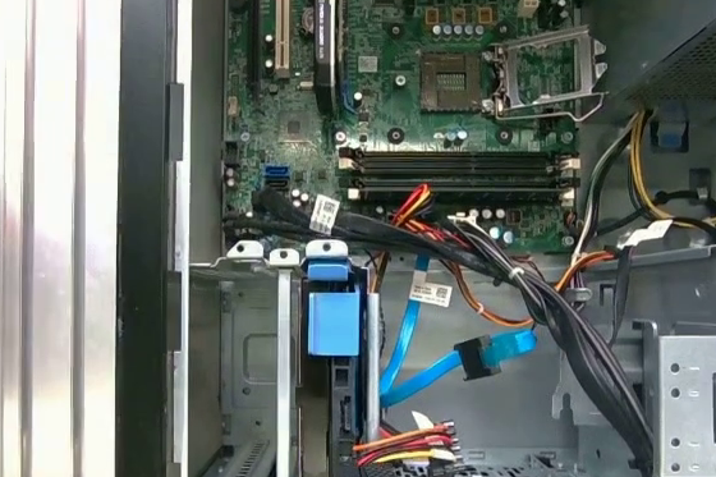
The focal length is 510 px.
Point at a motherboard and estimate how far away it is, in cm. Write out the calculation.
Location: (363, 81)
Edge pixels: (227, 113), (560, 115)
Size in the image = sqrt((560 - 227)^2 + (115 - 113)^2) = 333 px
Physical size ≈ 22.7 cm
Depth = focal length * physical size / size in the image = 510 * 22.7 / 333 = 34.8 cm
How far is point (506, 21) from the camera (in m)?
0.35
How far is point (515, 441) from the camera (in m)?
0.36
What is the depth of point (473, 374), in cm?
18.1
